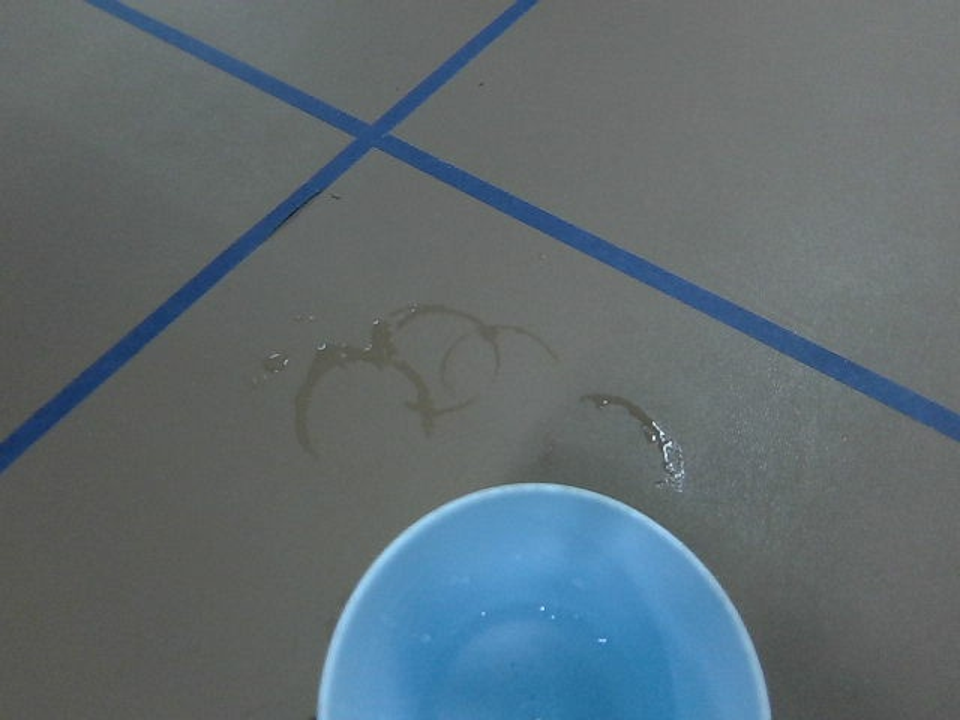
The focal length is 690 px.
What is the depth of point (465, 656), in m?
0.192
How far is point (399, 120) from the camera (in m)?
0.321
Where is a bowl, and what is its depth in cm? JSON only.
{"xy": [531, 600], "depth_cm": 18.7}
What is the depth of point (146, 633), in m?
0.207
